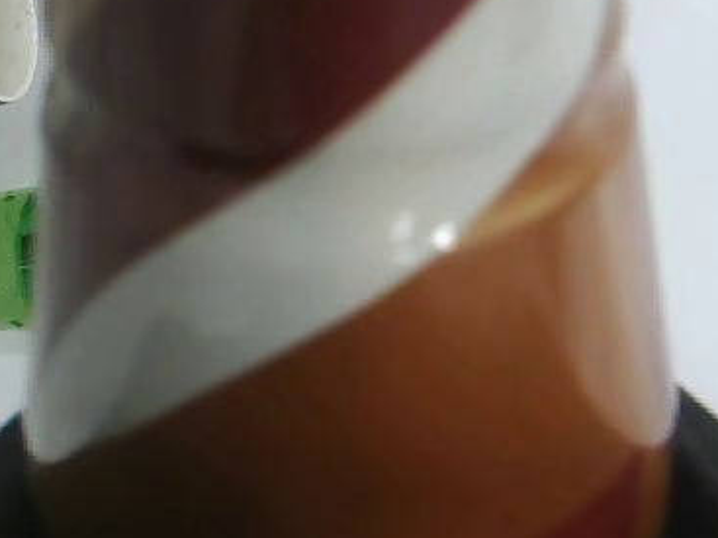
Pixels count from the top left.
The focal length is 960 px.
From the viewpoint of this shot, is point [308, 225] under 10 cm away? yep
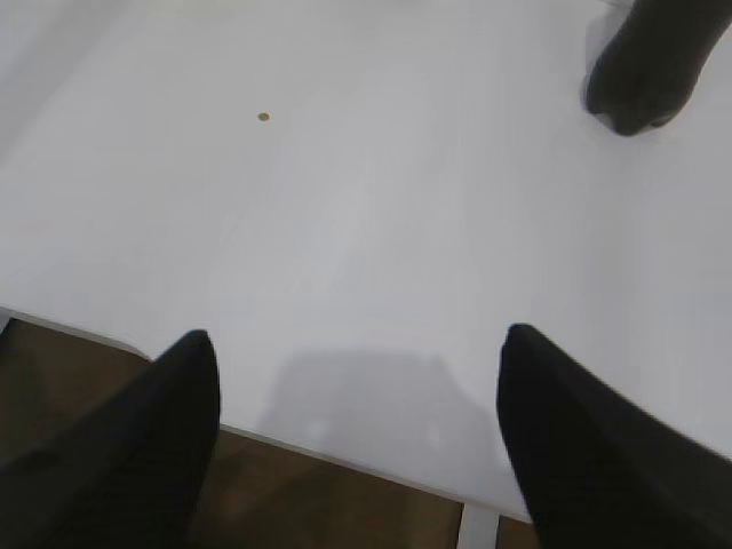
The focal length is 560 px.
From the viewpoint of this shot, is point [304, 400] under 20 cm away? nope
